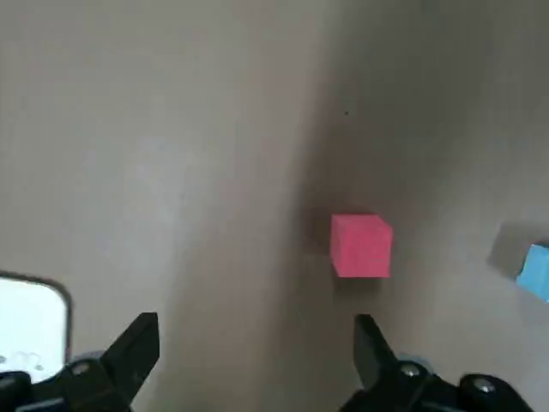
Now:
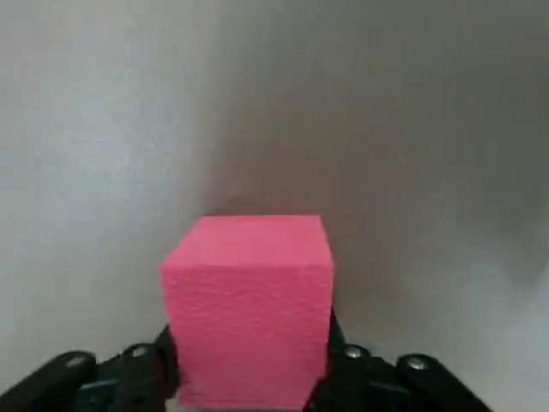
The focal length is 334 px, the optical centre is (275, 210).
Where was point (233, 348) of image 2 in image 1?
[364, 254]
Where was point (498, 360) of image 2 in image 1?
[448, 265]
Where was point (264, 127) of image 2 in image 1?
[359, 181]
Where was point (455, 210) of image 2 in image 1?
[428, 207]
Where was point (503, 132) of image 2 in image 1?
[442, 179]
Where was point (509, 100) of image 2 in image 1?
[444, 168]
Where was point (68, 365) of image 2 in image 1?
on the gripper
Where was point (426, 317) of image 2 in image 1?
[420, 249]
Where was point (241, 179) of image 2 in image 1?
[350, 200]
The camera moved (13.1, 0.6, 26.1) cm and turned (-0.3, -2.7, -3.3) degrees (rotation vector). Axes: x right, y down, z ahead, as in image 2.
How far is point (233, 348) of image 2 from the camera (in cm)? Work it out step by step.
In image 1: (364, 254)
Lens distortion: small
Without the rotation = (364, 254) rotated by (0.3, 2.7, 3.3) degrees = (378, 258)
Shift in x = 378 - 233 = 145 px
Pixels from centre = 378 - 275 = 103 px
Depth = (focal length × move right - pixels from centre × move ahead) / shift = (334 × 13.1 - 103 × 26.1) / 145 = (4375.4 - 2688.3) / 145 = 1687.1 / 145 = 11.6 cm
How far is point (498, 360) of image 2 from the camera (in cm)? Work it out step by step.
In image 1: (448, 265)
Lens distortion: small
Without the rotation = (448, 265) rotated by (0.3, 2.7, 3.3) degrees = (465, 275)
Shift in y = 275 - 360 = -85 px
Pixels from centre = 275 - 210 = 65 px
Depth = (focal length × move down - pixels from centre × move ahead) / shift = (334 × 0.6 - 65 × 26.1) / (-85) = (200.4 - 1696.5) / (-85) = -1496.1 / (-85) = 17.6 cm
